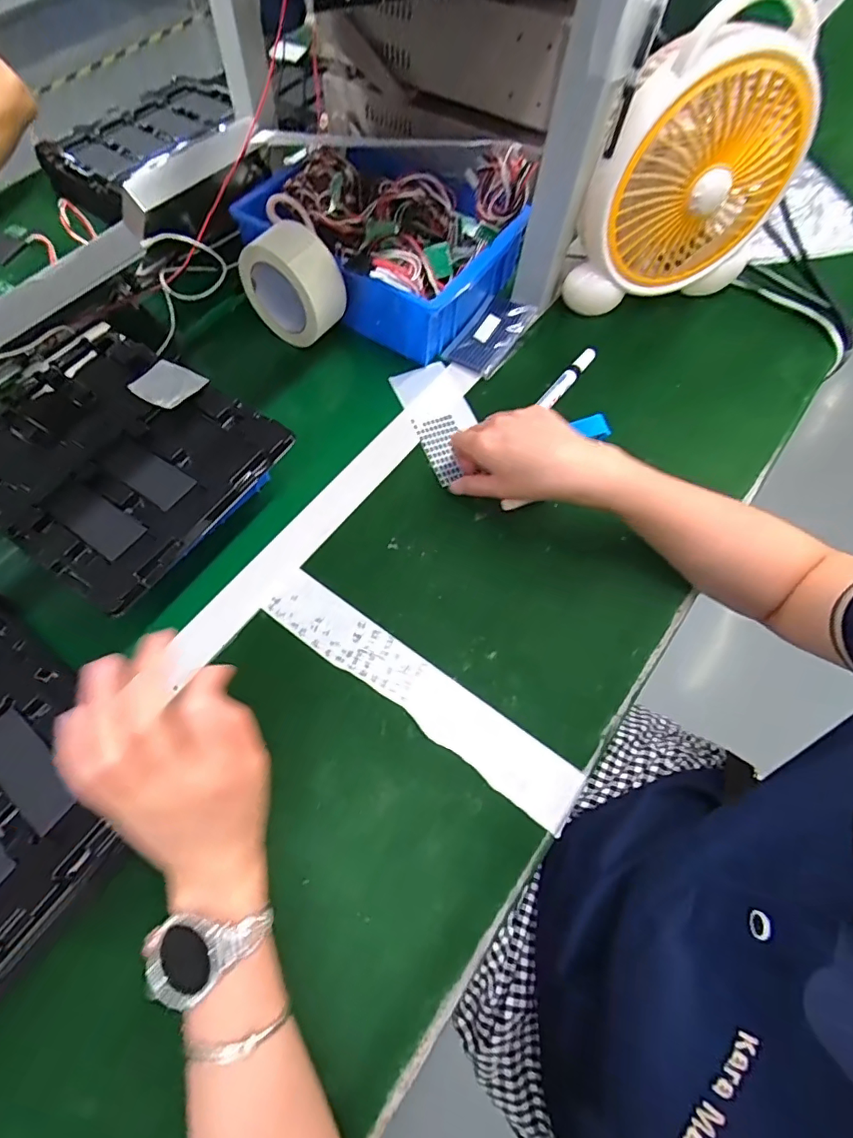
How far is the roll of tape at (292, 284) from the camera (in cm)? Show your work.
Edge pixels: (256, 238), (327, 332)
True size: about 13.1 cm
Size in the image = sqrt((327 - 256)^2 + (332 - 238)^2) = 118 px
Focal length: about 510 px
Depth = focal length * true size / size in the image = 510 * 13.1 / 118 = 56.6 cm
